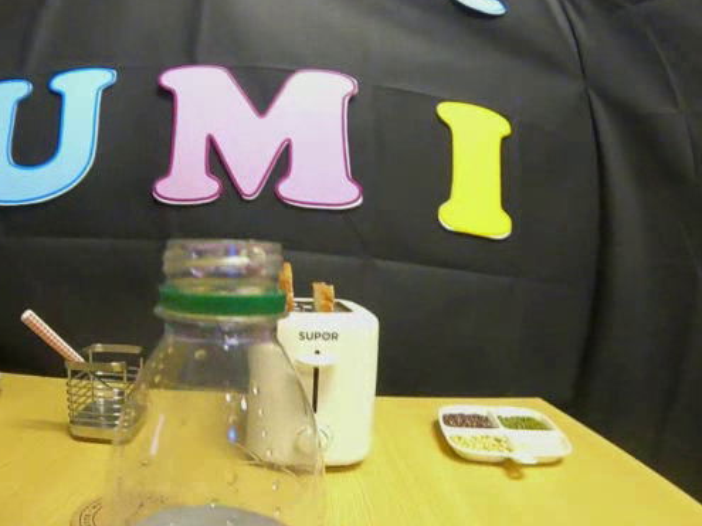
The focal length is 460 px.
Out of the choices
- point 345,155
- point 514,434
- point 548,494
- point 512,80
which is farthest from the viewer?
point 512,80

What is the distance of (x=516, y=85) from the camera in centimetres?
88.0

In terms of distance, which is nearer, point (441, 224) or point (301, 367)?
point (301, 367)

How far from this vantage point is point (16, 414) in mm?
419

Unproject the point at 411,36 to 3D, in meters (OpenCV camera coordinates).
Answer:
(0.159, -0.529, 0.835)

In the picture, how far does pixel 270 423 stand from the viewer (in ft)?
0.345

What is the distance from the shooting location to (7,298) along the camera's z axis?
642 mm

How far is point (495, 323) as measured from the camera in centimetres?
83.1

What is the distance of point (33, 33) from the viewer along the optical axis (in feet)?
2.188

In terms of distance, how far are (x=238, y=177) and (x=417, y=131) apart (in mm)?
335

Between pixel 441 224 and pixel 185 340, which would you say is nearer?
pixel 185 340

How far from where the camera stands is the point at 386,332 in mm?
781

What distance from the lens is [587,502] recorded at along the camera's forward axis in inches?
13.63

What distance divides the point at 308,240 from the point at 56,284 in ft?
1.420

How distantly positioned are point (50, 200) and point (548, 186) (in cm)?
92.0

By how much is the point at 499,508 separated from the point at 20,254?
2.654 ft

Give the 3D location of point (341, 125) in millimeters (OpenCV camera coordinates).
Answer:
(-4, -274, 782)

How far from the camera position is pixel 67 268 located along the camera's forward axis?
2.192 ft

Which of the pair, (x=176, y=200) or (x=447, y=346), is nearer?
(x=176, y=200)

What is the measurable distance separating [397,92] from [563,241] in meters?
0.445

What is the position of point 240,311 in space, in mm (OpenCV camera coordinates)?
(-26, 13, 107)

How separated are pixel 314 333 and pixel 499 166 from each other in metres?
0.629

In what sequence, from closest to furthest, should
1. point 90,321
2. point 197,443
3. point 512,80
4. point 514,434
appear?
point 197,443, point 514,434, point 90,321, point 512,80
